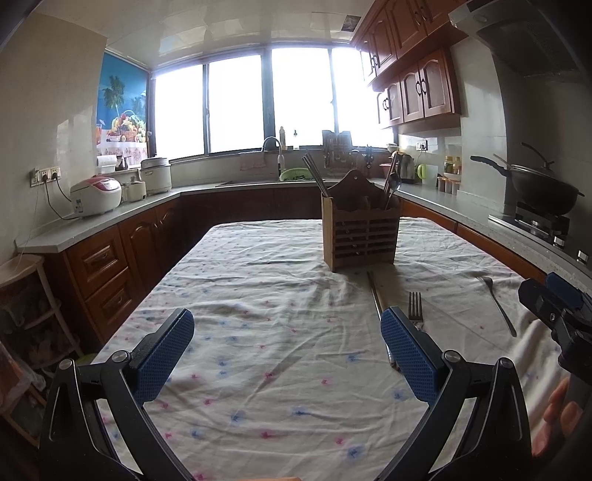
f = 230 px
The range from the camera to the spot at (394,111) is 147 centimeters.
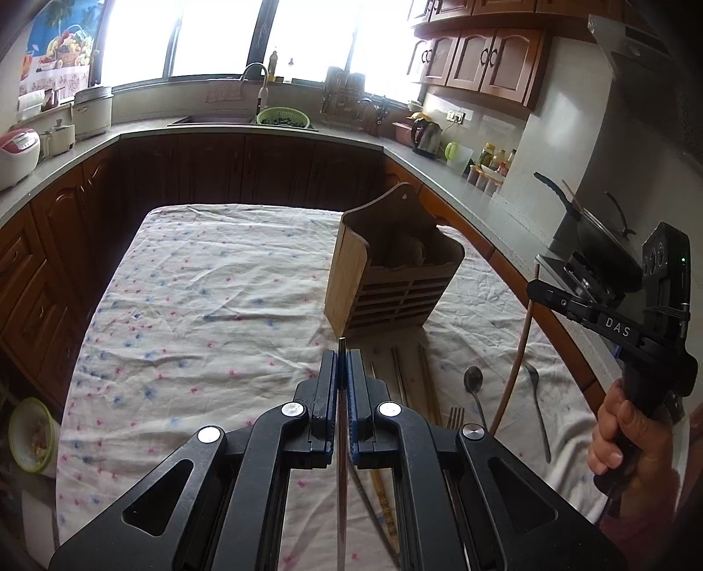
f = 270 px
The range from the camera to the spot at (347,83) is 134 centimeters.
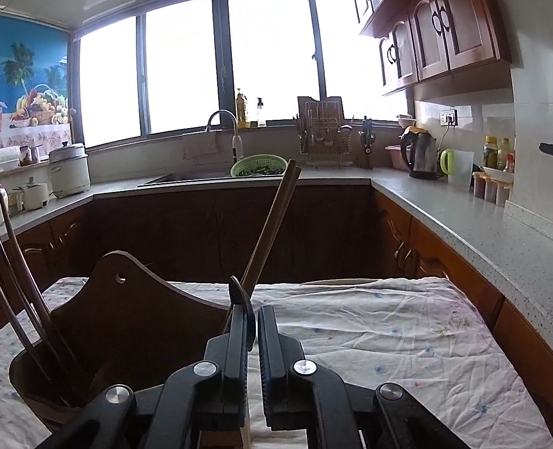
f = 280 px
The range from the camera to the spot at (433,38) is 85 centimeters.
